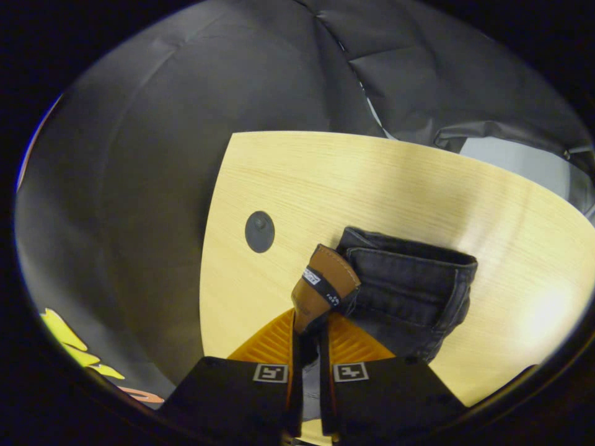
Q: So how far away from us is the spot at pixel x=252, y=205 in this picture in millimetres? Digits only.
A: 261
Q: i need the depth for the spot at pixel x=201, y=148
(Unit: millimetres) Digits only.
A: 262
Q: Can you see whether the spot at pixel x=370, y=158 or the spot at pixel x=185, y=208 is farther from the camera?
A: spot at pixel x=185, y=208
